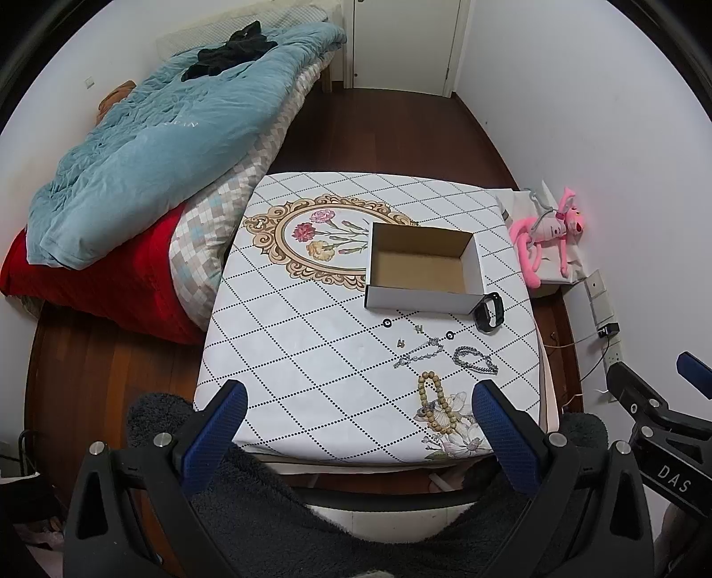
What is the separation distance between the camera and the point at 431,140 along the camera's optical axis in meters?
1.431

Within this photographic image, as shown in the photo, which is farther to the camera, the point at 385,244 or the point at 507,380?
the point at 385,244

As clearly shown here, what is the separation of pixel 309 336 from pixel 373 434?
0.174 m

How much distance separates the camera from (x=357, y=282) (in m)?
0.455

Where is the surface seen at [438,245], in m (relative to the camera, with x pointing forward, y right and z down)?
(0.456, 0.139, -0.099)

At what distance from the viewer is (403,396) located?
1.224ft

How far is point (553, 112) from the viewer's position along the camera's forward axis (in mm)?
716

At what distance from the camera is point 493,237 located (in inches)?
20.13

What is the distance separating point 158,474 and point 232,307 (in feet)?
1.350

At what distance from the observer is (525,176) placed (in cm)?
106.4

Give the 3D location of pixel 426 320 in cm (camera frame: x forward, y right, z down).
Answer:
(42.7, 10.9, 2.9)

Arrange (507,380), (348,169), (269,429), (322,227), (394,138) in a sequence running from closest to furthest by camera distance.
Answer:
(269,429)
(507,380)
(322,227)
(348,169)
(394,138)

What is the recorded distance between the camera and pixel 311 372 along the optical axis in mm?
385

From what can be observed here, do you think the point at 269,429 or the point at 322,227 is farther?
the point at 322,227

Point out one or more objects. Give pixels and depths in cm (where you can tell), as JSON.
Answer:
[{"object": "dark fuzzy seat", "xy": [326, 552]}, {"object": "diamond-patterned cloth", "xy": [302, 355], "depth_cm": 39.5}, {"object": "silver chain bracelet", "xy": [474, 361]}, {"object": "black band", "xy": [488, 306]}, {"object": "thin silver chain", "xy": [421, 352]}, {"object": "empty open cardboard box", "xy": [423, 277], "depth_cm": 45.9}]

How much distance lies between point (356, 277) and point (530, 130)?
123.7 centimetres

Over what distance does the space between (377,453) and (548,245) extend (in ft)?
3.114

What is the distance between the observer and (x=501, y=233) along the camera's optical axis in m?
0.516
